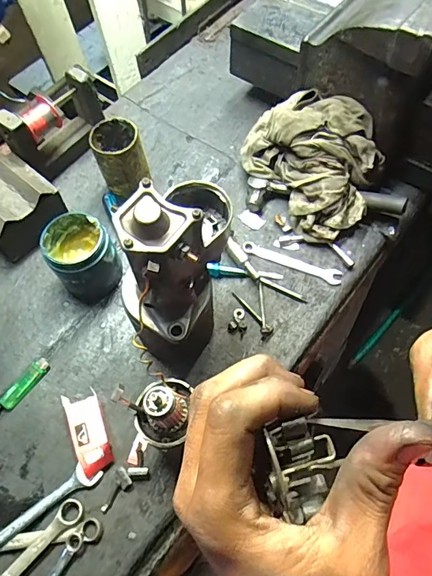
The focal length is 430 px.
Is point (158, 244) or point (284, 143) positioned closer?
point (158, 244)

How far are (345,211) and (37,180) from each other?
480 millimetres

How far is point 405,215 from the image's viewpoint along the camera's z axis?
0.684 metres

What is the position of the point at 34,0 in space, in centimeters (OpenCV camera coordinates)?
(-44.7, -70.9, 106.7)

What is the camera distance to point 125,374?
2.020 ft

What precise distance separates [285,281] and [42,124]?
45.5cm

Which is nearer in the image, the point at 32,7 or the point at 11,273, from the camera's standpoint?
the point at 11,273

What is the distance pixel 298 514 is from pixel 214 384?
6.8 cm

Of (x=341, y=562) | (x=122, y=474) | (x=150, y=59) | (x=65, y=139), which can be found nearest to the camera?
(x=341, y=562)

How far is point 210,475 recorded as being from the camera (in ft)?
0.583

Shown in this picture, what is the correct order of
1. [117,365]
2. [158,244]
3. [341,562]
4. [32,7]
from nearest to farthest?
[341,562] → [158,244] → [117,365] → [32,7]

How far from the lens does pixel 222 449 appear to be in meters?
0.176

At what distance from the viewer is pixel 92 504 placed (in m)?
0.544

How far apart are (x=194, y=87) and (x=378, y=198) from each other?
1.547ft

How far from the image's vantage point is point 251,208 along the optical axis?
28.35 inches

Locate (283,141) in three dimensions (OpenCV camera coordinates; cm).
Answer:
(10.4, -22.4, 66.2)

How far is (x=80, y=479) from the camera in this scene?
0.555 meters

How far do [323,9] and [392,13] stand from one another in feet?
1.588

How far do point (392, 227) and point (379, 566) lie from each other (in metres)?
0.599

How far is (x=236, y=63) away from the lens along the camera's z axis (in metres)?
0.798

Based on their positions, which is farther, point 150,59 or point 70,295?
point 150,59

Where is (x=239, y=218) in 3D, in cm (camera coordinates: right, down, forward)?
(4.0, -11.7, 72.8)

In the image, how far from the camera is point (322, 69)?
2.138 feet
